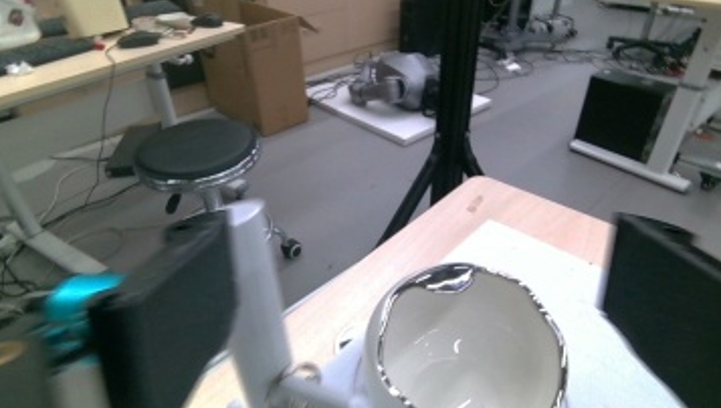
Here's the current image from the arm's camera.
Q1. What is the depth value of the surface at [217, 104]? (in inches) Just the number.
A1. 96.5

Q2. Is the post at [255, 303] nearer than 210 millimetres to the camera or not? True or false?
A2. True.

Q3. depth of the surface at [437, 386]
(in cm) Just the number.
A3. 32.3

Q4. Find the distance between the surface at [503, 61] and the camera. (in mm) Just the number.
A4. 3059

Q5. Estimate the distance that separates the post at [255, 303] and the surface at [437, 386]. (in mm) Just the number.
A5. 232

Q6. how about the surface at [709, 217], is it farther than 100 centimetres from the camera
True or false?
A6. True.

